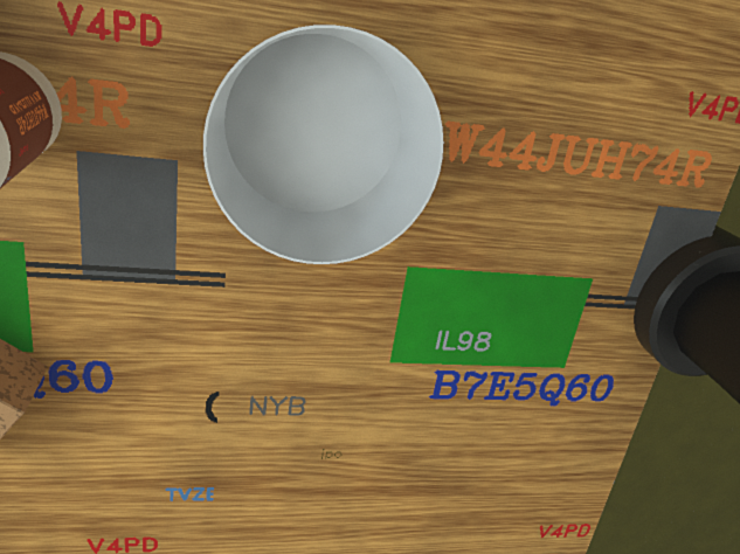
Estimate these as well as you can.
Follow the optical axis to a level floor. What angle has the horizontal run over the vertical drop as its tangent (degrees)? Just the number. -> 27
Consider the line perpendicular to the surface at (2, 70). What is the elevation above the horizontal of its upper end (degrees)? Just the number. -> 0
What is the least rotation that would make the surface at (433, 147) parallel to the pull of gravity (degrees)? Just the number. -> 5
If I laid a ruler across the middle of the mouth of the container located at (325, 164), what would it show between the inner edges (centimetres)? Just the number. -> 9.7
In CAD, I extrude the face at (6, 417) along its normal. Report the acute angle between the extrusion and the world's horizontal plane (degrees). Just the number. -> 90
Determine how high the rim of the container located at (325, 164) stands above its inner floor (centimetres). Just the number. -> 5.1
